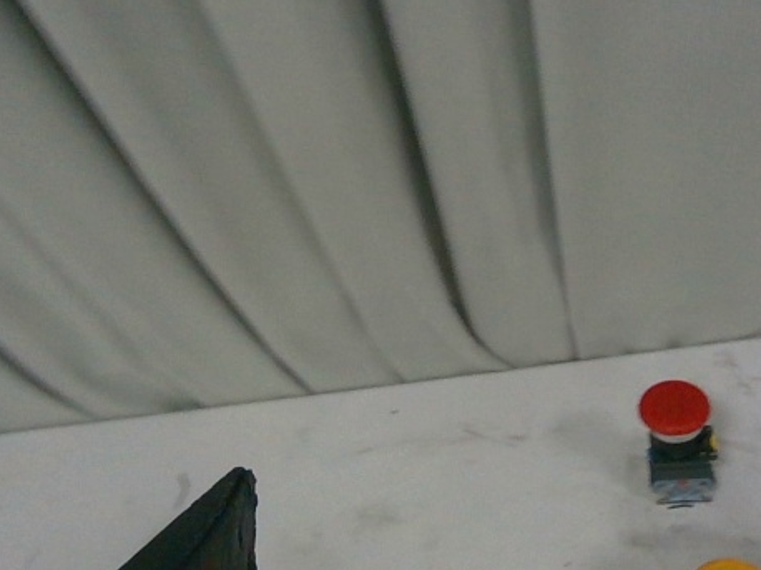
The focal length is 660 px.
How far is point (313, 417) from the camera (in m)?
0.548
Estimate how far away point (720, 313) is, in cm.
44.8
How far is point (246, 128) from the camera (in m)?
0.376
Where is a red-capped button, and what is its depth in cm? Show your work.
Pixel: (675, 406)
Endpoints: (639, 415), (708, 401)
Apparent span = sqrt((708 - 639)^2 + (415 - 401)^2) = 70 px
True span ≈ 3.7 cm
Depth = focal length * true span / apparent span = 660 * 3.7 / 70 = 34.9 cm
